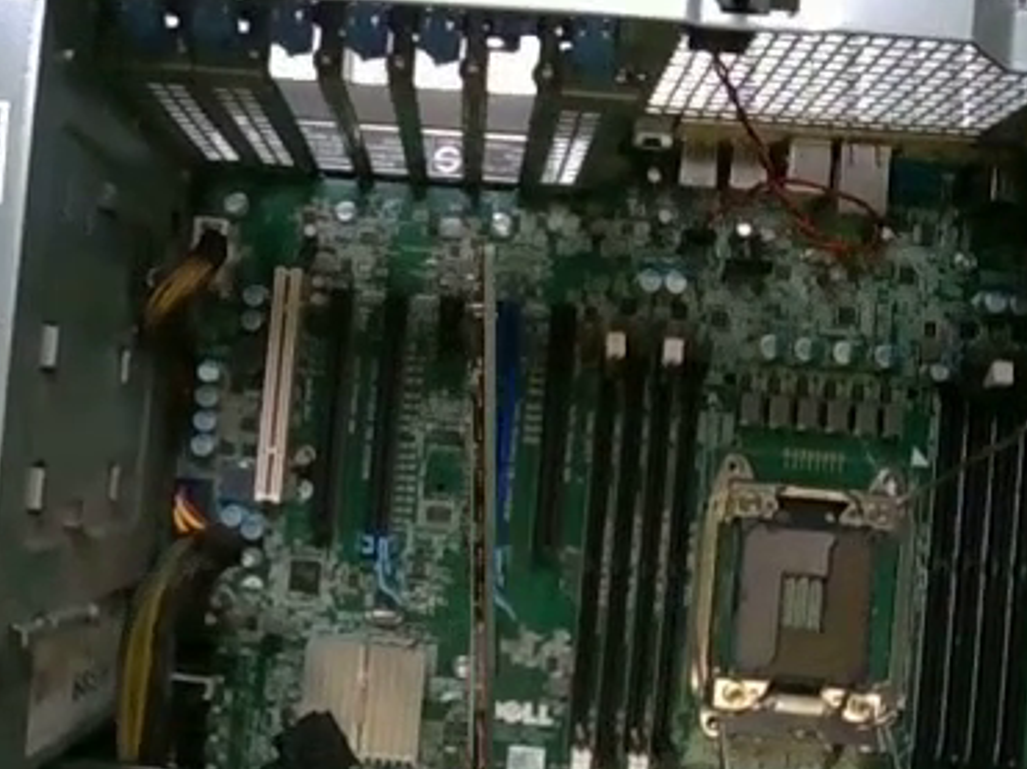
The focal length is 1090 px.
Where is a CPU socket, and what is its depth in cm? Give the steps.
Pixel: (801, 607)
Edges: (792, 730), (815, 488)
Span in the image = sqrt((815 - 792)^2 + (730 - 488)^2) = 243 px
True span ≈ 8.8 cm
Distance from the camera = focal length * true span / span in the image = 1090 * 8.8 / 243 = 39.5 cm
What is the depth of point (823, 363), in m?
0.400
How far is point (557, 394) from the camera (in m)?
0.400
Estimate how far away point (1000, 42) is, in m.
0.261
